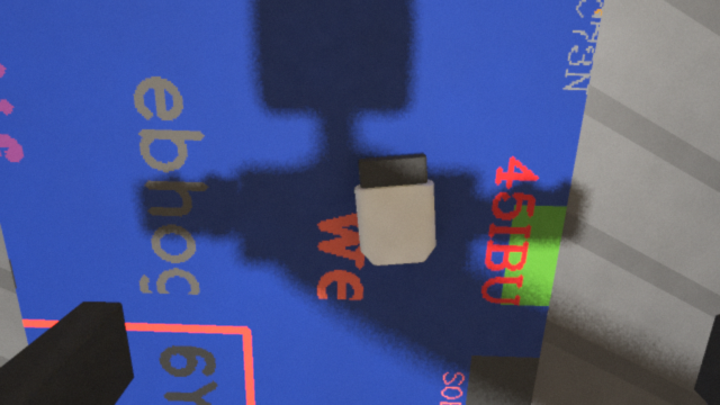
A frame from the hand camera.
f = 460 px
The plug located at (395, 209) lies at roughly 17.8 cm from the camera.
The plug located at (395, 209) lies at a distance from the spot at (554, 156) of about 6.5 cm.
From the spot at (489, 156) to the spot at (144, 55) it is 13.5 cm.
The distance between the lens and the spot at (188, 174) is 18.5 cm.
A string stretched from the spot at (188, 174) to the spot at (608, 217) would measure 17.1 cm.
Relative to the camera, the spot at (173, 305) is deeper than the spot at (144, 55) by 3.3 cm.
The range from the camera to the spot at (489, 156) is 18.1 cm.
